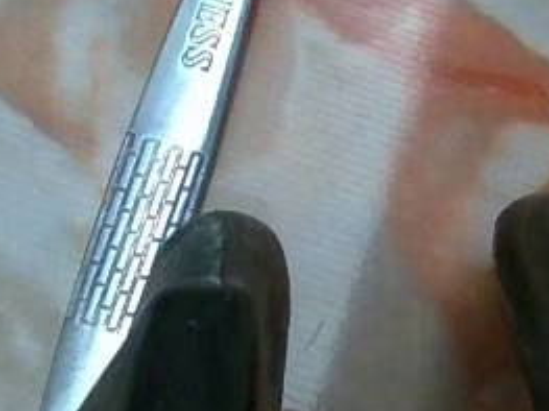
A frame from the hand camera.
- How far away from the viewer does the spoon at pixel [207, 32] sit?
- 11.9cm
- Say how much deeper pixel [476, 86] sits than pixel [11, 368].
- 2.1cm
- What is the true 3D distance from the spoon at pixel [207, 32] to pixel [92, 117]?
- 2.0cm
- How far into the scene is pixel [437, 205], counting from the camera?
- 11.6cm
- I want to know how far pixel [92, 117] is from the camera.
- 11.7cm
